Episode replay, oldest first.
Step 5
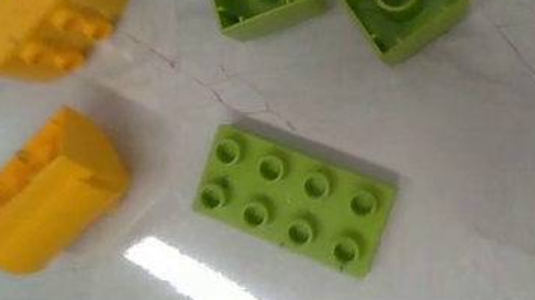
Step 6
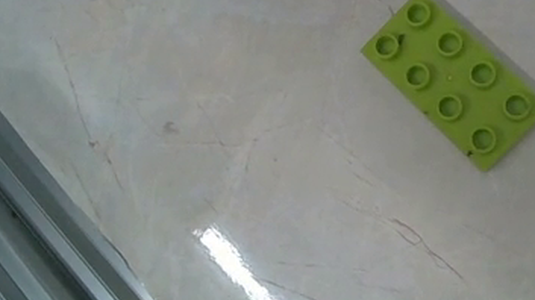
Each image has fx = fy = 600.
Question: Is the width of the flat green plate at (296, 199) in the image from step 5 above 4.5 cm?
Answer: no

